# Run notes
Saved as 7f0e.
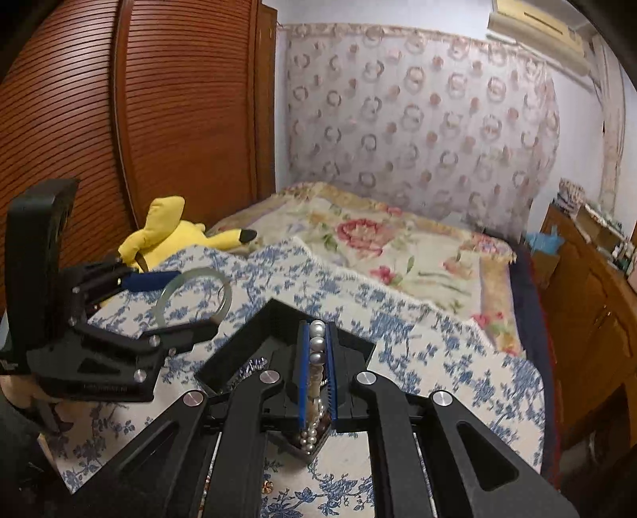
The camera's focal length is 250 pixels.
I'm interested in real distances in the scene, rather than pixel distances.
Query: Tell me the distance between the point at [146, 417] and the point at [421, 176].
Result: 2062 mm.
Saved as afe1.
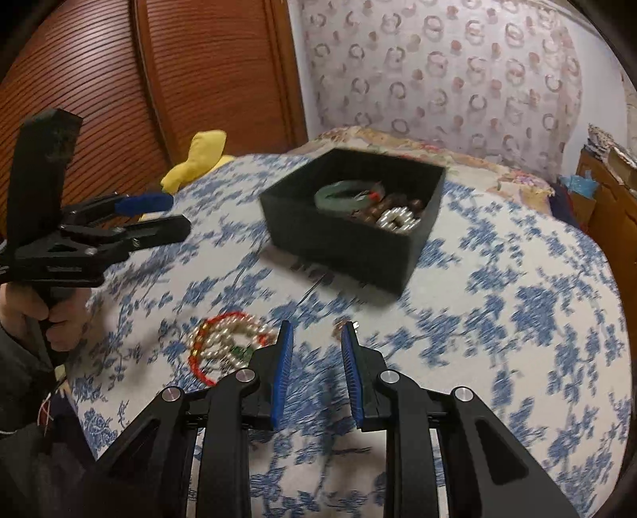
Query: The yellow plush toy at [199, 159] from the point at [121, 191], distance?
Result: 362 mm.
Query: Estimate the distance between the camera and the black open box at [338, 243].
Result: 173 mm.
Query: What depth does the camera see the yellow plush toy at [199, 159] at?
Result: 576 mm.
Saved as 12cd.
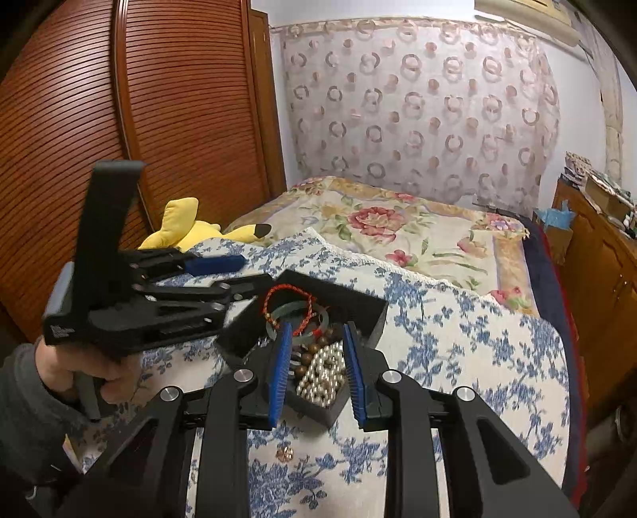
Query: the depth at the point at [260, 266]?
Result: 400 mm.
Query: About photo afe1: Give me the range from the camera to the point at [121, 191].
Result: 623 mm.
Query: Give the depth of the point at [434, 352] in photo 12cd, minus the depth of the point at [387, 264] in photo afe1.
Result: 85 mm.
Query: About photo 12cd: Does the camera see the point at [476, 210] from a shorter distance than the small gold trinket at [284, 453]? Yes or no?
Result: No.
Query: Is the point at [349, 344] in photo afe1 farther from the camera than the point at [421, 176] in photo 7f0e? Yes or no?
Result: No.
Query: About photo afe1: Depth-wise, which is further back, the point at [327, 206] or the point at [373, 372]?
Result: The point at [327, 206].
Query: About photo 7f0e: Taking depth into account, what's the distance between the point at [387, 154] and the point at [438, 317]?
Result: 1586 mm.
